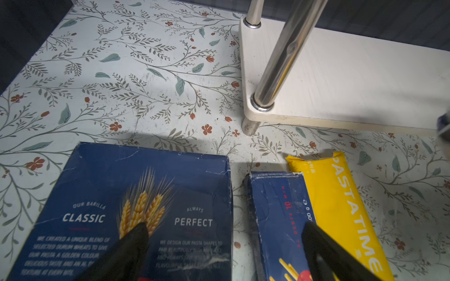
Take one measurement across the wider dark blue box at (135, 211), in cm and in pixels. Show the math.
True size ≈ 13.8 cm
Opposite edges: (42, 211), (232, 212)
Size in the image = √((232 − 42)² + (212 − 211)²) = 190 px
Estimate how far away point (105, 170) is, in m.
0.133
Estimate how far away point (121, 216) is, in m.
0.120
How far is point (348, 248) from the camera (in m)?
0.173
